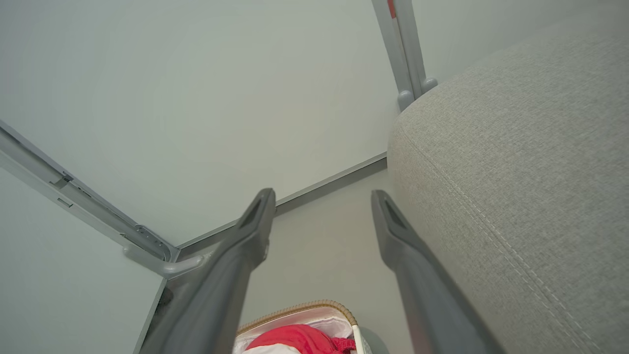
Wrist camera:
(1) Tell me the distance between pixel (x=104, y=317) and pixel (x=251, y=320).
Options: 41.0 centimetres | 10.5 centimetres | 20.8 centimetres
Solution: 41.0 centimetres
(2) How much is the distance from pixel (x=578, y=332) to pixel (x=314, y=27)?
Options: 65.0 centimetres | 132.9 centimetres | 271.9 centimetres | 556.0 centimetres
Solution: 65.0 centimetres
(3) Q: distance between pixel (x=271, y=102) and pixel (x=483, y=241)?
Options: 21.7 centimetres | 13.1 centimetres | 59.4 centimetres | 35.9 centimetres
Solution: 59.4 centimetres
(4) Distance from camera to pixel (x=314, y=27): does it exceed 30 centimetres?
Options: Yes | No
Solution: Yes
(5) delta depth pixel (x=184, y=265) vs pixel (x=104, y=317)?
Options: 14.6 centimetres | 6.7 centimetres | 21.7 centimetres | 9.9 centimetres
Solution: 21.7 centimetres
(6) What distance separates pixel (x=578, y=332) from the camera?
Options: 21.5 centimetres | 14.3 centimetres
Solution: 14.3 centimetres
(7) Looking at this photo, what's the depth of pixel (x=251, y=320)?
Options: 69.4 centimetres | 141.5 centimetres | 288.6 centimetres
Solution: 69.4 centimetres
